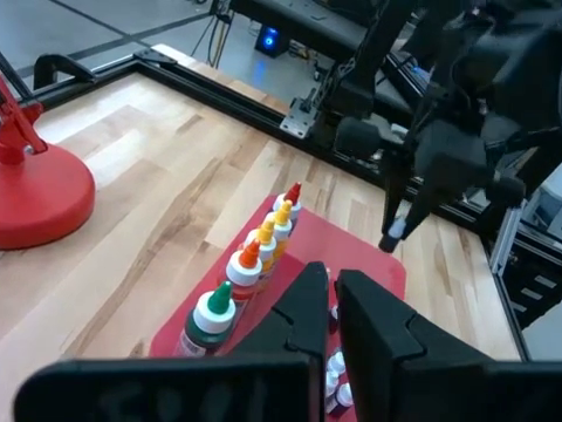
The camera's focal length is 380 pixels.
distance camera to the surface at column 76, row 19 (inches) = 119.2
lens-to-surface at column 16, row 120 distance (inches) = 13.9
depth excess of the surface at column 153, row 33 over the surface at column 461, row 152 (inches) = 119.3
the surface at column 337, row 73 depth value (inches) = 24.8
